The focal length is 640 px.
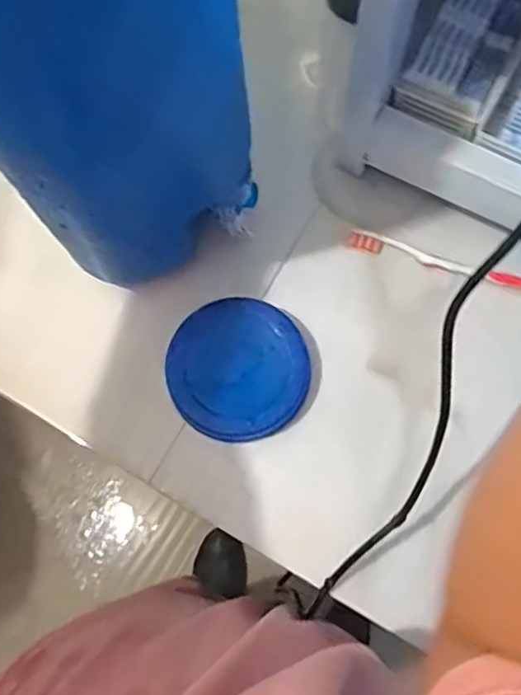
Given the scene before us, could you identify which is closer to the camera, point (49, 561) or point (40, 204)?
point (40, 204)

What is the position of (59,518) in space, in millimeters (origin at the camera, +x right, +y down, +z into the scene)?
(-431, 367, 1386)

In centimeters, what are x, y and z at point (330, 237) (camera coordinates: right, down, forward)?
(6.4, -10.0, 58.8)

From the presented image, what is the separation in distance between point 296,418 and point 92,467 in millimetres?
952

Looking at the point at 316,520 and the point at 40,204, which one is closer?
the point at 40,204

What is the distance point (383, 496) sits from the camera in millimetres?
526

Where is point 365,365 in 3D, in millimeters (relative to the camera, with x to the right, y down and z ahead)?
(94, 16, 571)

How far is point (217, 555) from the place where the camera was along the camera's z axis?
132.9 cm

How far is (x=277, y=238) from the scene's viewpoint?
58.8 cm

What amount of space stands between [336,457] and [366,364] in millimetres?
88

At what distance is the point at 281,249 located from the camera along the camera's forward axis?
0.588 metres

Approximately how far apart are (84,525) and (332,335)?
101.4 centimetres

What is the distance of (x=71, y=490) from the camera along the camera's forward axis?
1389 millimetres

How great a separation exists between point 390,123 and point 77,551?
46.23 inches

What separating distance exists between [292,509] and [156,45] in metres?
0.353

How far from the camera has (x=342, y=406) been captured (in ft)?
1.833

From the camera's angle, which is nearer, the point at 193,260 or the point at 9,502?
the point at 193,260

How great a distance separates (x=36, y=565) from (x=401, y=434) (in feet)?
3.593

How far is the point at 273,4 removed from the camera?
2.239 feet

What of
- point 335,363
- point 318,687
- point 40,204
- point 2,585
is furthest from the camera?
point 2,585

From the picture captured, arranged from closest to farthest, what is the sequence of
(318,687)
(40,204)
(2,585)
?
(318,687), (40,204), (2,585)

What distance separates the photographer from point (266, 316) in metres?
0.551

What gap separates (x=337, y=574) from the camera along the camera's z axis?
1.653ft
